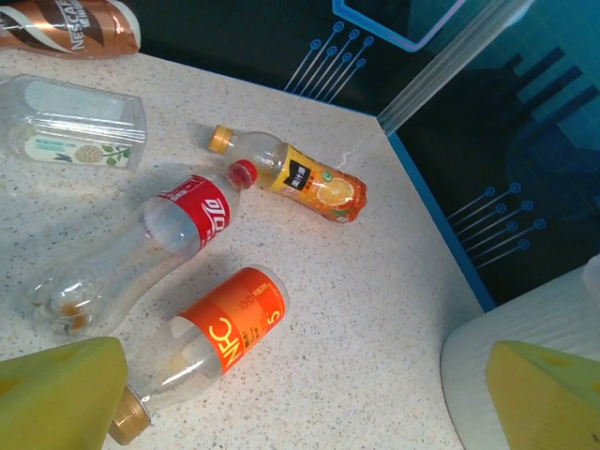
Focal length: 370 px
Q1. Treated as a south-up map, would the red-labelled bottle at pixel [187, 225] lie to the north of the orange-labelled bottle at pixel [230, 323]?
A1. no

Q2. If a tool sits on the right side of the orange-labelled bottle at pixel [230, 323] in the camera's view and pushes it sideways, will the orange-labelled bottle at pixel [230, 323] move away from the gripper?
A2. yes

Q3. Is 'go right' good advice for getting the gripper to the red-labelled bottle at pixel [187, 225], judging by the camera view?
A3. no

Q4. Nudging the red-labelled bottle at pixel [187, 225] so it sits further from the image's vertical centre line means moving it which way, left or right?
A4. left

